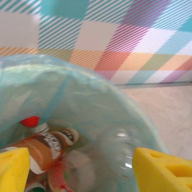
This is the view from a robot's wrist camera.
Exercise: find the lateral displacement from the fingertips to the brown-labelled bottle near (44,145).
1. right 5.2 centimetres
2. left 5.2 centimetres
2
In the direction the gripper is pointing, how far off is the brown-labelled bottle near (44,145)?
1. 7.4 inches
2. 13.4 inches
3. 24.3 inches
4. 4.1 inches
4
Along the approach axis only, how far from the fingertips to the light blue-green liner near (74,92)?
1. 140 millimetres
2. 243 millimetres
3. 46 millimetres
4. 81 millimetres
1
